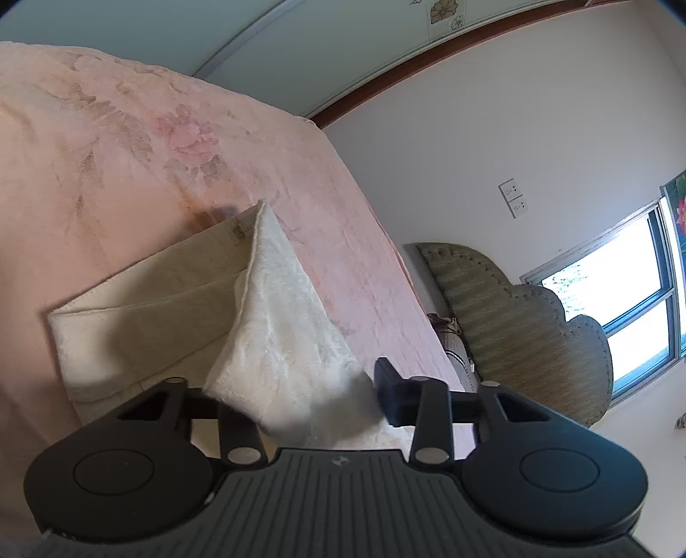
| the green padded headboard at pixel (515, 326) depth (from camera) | 141 centimetres. |
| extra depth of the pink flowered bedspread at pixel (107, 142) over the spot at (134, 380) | 2 centimetres. |
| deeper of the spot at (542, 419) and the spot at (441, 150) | The spot at (441, 150). |
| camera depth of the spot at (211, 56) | 60 centimetres. |
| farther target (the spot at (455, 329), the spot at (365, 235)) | The spot at (455, 329). |
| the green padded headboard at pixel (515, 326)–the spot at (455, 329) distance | 34 centimetres. |
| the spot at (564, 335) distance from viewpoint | 135 centimetres. |
